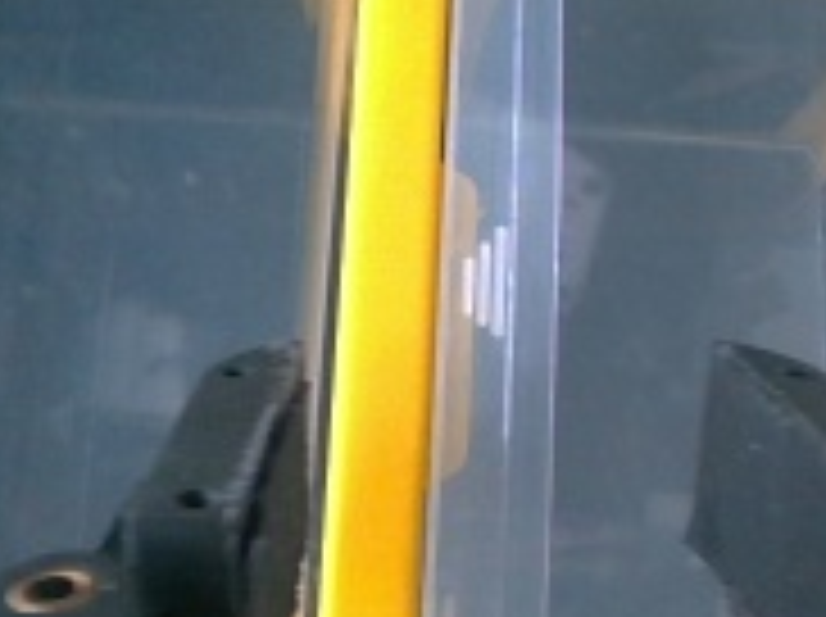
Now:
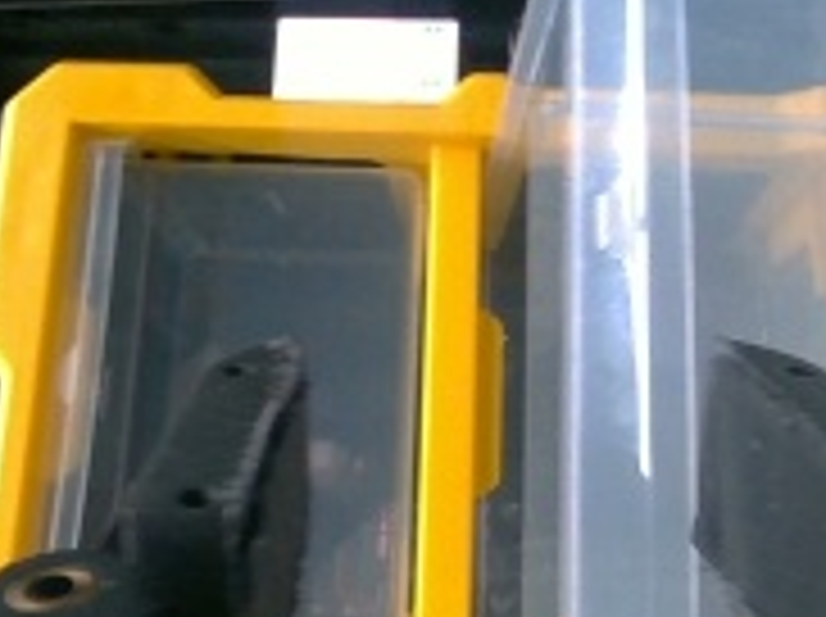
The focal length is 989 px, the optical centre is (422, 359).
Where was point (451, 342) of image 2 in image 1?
[390, 213]
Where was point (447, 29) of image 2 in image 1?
out of view
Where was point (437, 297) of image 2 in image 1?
[368, 135]
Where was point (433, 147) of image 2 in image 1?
out of view
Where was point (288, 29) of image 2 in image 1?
out of view
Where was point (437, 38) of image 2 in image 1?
out of view
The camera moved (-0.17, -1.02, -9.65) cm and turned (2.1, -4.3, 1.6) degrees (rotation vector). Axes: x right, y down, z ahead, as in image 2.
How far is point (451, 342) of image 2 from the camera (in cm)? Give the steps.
In image 1: (390, 213)
Lens distortion: small
Corrected for the turn = (390, 213) rotated by (-2.1, 4.3, -1.6) degrees = (461, 250)
Disparity in y = 250 − 342 = -92 px
Pixels from centre = 250 − 359 = -109 px
Depth = (focal length × move down − pixels from centre × move ahead) ÷ disparity = (989 × (-1.02) − (-109) × (-9.65)) ÷ (-92) = (-1008.78 − 1051.85) ÷ (-92) = -2060.63 ÷ (-92) = 22.4 cm
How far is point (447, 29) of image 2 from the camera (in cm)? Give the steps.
In image 1: out of view, so can't triangulate
Depth by eye ≈ 153.2 cm
